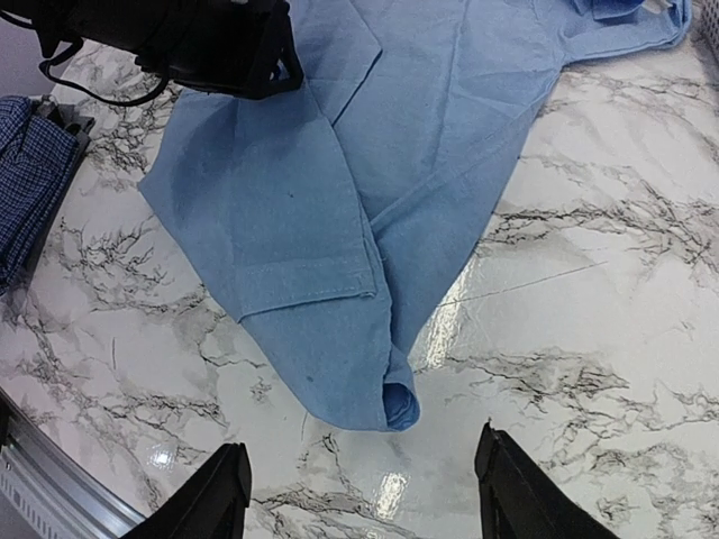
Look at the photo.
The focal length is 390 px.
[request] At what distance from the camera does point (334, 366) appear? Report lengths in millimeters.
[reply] ~207 mm
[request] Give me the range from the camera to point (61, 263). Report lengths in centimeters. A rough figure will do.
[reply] ~34 cm
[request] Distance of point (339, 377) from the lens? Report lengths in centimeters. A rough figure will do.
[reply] ~20 cm
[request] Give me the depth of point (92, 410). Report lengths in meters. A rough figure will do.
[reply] ~0.28 m
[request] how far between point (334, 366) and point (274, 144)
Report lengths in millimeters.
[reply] ~176 mm
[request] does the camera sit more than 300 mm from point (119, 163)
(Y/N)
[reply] Y
